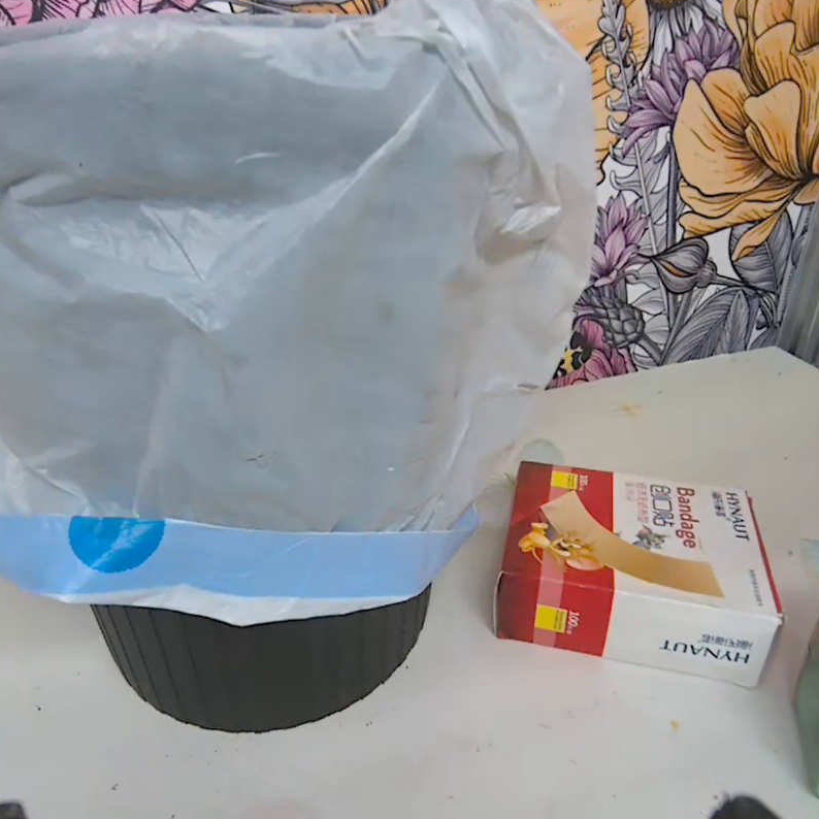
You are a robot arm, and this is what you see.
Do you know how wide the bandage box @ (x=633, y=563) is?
Approximately 13.3 centimeters.
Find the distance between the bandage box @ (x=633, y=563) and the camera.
Approximately 36.1 centimeters.
